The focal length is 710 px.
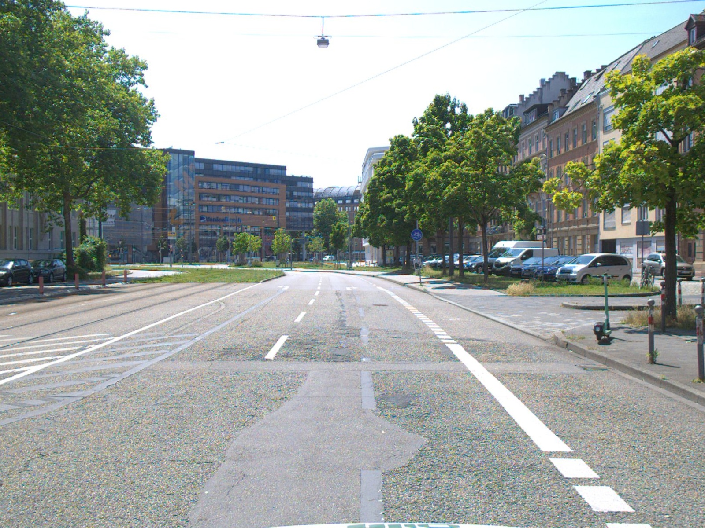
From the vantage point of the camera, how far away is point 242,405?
24.1 feet

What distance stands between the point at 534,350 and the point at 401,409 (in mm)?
5540

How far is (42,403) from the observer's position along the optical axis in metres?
7.38

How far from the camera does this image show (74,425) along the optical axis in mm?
6354

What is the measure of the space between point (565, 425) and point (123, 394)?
4660mm

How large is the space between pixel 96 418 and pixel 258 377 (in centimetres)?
270

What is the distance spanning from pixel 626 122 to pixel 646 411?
9309 mm

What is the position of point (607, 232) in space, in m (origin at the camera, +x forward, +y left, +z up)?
(61.92, -22.34, 2.67)

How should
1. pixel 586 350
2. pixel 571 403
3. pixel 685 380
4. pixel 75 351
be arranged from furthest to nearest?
pixel 586 350 > pixel 75 351 > pixel 685 380 > pixel 571 403

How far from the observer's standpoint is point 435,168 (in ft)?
123

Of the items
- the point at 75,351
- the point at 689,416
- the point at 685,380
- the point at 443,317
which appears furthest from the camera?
the point at 443,317

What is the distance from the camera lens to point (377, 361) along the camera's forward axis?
10.6m

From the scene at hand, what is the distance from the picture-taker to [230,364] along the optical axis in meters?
10.1

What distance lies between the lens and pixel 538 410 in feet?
23.8

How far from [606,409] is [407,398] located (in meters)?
2.09

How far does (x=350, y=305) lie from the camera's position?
21.9 metres

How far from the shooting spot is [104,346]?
39.6 feet

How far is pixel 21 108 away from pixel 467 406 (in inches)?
1194

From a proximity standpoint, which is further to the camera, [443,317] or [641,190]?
[443,317]

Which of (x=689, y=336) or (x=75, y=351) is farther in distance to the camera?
(x=689, y=336)

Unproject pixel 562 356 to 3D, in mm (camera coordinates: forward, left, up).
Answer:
(11350, -3361, -1420)

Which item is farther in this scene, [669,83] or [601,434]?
[669,83]

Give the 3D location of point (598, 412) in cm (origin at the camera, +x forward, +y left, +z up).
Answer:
(721, -250, -144)
